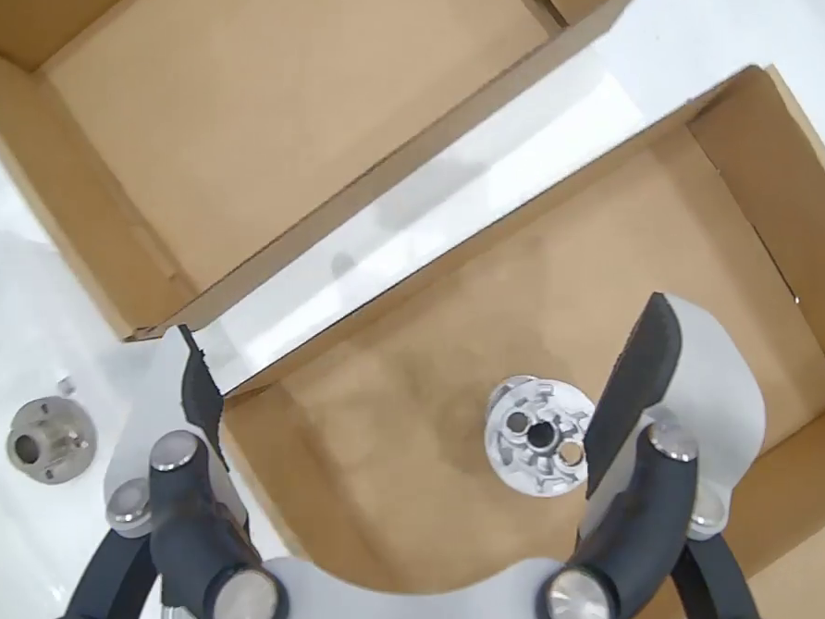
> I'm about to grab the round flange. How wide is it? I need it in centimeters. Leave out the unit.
5.2
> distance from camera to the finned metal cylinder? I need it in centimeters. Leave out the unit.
23.2
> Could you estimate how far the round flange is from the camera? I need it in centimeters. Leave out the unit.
26.2
